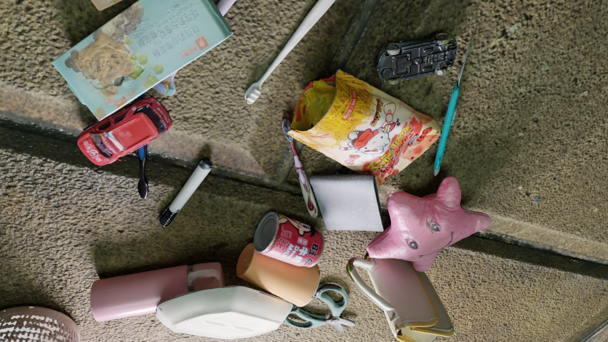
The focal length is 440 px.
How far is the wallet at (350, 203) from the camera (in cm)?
66.6
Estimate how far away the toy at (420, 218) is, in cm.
70.8
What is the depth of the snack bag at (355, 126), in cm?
59.2
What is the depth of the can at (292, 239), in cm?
67.9
